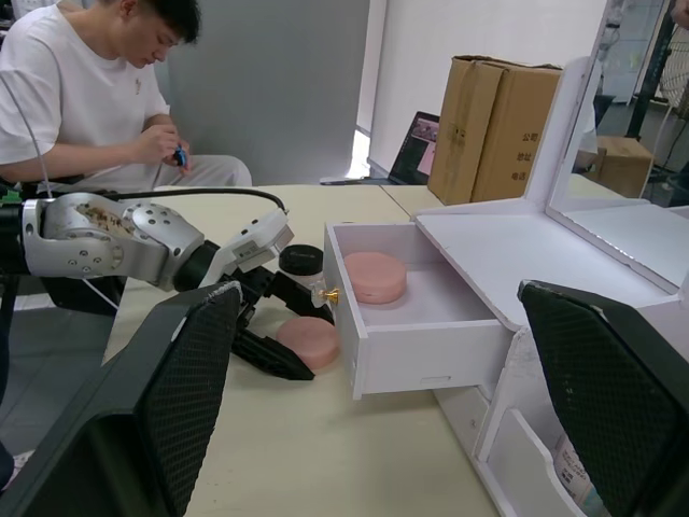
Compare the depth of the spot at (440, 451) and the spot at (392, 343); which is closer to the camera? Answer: spot at (392, 343)
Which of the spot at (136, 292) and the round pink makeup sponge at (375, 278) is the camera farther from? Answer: spot at (136, 292)
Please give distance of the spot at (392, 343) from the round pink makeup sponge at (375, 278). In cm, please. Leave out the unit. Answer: 9.1
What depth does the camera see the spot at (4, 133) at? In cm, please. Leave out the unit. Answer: 88.4
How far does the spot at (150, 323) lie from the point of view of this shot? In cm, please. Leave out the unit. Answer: 7.3
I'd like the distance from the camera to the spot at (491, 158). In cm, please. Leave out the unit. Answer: 63.6
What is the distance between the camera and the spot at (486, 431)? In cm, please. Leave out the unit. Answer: 26.7
